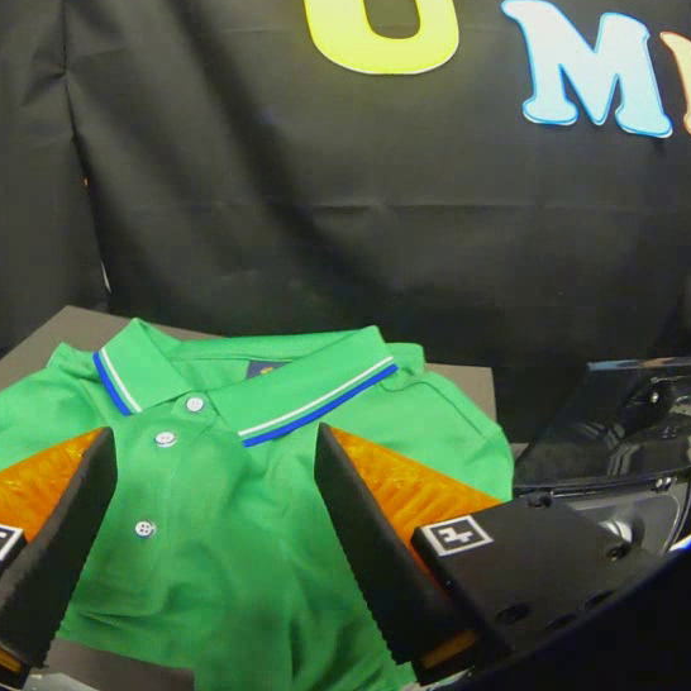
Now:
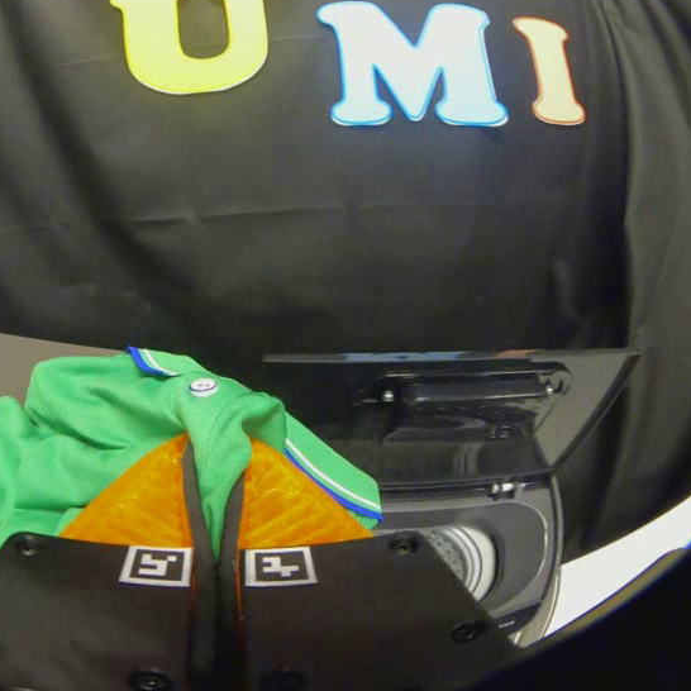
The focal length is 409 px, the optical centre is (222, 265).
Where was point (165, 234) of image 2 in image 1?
[349, 223]
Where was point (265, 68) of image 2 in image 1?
[456, 56]
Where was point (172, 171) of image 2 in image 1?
[364, 155]
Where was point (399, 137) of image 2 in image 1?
[582, 139]
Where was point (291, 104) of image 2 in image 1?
[481, 96]
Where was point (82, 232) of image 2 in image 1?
[256, 216]
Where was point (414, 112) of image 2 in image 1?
[597, 115]
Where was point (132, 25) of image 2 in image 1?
out of view
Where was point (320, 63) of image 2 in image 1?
[508, 57]
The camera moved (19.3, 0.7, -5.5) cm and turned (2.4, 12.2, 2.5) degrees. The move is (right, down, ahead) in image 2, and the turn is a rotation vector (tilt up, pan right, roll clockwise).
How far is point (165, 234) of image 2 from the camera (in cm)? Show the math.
Match in image 1: (349, 223)
Lens distortion: too large to triangulate
Estimated depth ≈ 84.0 cm
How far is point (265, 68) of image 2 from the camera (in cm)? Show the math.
Match in image 1: (456, 56)
Lens distortion: too large to triangulate
Estimated depth ≈ 68.5 cm
